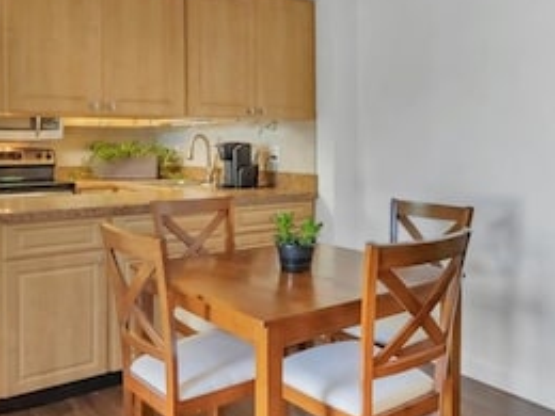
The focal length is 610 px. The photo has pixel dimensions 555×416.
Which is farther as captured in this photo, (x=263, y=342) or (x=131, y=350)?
(x=131, y=350)

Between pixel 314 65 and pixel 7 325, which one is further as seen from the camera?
pixel 314 65

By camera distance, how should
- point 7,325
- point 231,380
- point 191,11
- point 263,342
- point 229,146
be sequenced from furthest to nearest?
point 229,146 → point 191,11 → point 7,325 → point 231,380 → point 263,342

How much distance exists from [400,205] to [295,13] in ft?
5.21

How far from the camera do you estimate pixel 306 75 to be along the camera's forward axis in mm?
3843

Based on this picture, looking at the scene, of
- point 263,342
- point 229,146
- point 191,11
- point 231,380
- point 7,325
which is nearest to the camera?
point 263,342

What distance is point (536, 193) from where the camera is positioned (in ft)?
9.39

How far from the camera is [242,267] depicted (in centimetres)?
238

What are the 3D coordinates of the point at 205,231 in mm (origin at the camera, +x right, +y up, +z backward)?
(-322, -96, -2783)

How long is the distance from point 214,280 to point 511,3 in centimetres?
197

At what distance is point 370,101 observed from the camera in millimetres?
3704

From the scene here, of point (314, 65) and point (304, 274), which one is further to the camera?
point (314, 65)

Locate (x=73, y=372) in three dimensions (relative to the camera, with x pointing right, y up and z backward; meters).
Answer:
(-0.98, -0.78, -3.04)

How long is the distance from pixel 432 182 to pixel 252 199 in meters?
1.02

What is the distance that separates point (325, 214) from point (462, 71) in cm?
121

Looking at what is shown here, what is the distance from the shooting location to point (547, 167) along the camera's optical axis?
9.19 ft

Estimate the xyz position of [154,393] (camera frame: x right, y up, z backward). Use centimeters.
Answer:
(-40, -59, -205)

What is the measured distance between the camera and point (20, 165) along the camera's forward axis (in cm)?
509

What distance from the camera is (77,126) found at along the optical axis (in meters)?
5.41

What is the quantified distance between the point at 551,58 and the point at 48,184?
13.0ft

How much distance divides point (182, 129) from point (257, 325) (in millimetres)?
3639

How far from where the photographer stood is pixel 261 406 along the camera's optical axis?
180 cm

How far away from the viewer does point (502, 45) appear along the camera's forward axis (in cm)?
293
